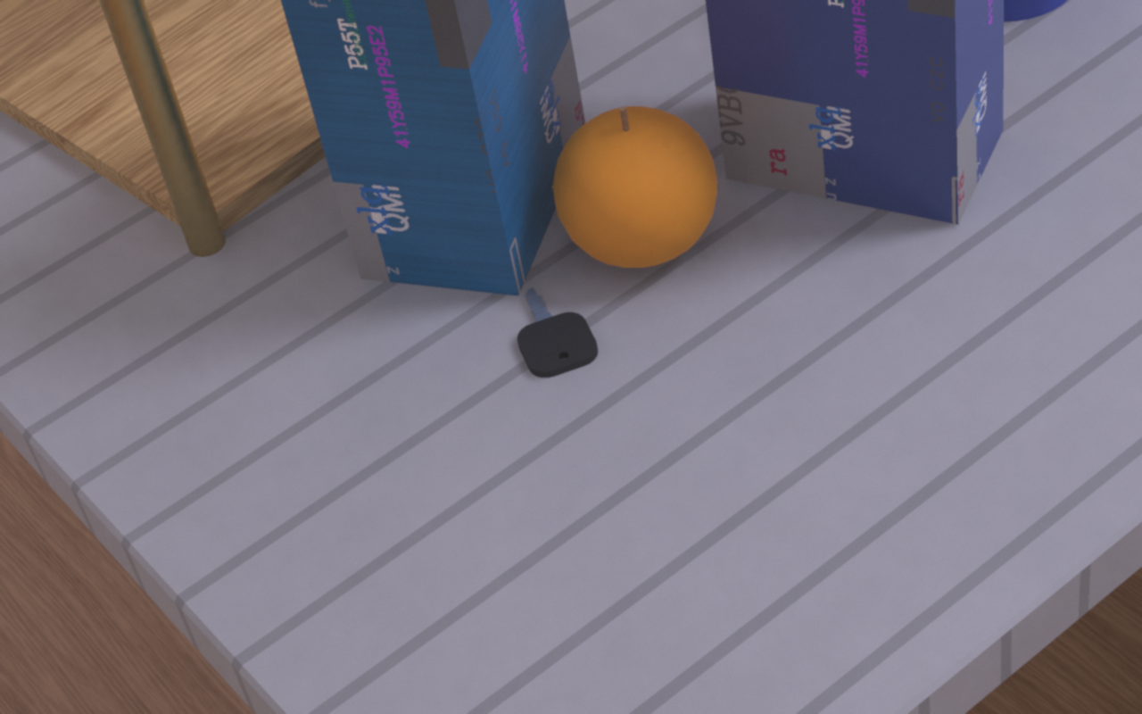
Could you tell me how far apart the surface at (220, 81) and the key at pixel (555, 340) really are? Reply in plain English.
Going straight from the surface at (220, 81) to the key at pixel (555, 340) covers 8.9 inches.
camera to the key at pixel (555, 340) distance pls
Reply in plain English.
The key at pixel (555, 340) has a depth from the camera of 32.5 inches.
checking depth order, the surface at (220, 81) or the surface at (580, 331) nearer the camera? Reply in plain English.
Between the surface at (220, 81) and the surface at (580, 331), the one that comes first in depth is the surface at (580, 331).
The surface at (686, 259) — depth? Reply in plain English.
In camera coordinates, the surface at (686, 259) has a depth of 33.5 inches.
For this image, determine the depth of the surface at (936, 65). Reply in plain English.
From where the picture was taken, the surface at (936, 65) is about 31.1 inches away.
